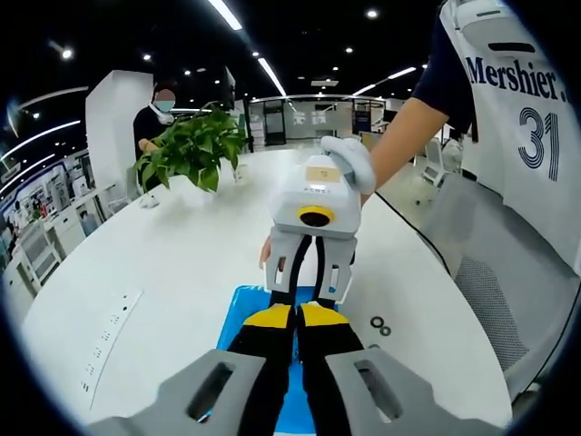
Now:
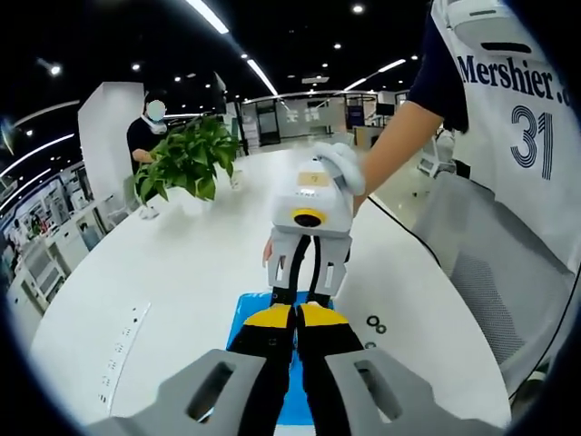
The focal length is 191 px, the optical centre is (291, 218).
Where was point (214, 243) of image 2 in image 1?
[213, 235]
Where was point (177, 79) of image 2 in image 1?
[187, 73]
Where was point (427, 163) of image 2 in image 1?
[431, 172]
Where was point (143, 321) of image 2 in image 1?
[133, 309]
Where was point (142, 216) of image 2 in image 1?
[142, 205]
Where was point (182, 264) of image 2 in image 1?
[178, 253]
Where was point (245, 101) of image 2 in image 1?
[253, 99]
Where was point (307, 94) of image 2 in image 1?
[315, 97]
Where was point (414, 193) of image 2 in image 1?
[417, 201]
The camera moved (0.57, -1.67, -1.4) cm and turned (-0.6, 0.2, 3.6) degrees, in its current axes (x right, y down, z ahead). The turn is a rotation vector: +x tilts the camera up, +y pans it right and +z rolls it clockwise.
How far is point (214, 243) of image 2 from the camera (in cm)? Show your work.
Match in image 1: (213, 235)
Lens distortion: small
Corrected for the turn = (213, 235) rotated by (0.6, -0.2, -3.6) degrees = (213, 238)
Disparity in y = 238 − 243 = -5 px, too small to triangulate
Depth ≈ 45.7 cm
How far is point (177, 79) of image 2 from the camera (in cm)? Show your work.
Match in image 1: (187, 73)
Lens distortion: too large to triangulate
Depth ≈ 254.2 cm
